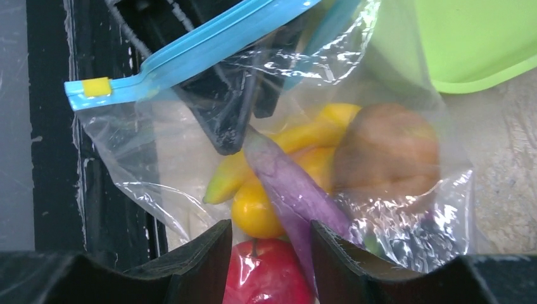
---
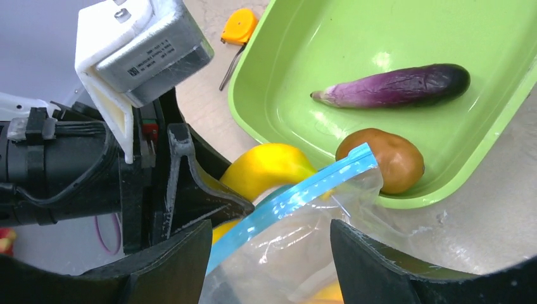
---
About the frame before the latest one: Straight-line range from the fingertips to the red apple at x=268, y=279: 0.047 m.
